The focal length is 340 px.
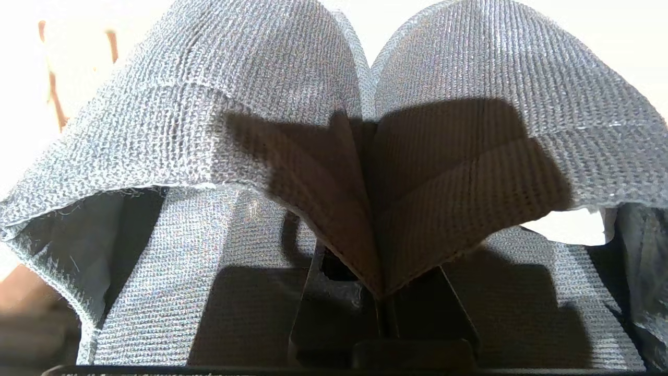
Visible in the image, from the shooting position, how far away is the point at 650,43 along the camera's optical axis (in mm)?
355

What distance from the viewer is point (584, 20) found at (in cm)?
35.4

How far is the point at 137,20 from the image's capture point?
15.22 inches

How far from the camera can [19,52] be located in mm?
415

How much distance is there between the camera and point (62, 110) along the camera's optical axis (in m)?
0.437

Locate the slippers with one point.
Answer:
[291,104]

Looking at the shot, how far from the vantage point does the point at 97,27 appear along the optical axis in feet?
1.303

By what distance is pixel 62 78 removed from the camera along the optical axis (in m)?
0.422

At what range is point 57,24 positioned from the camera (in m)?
0.400

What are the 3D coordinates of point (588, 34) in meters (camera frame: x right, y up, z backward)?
(0.272, 0.164, -0.357)
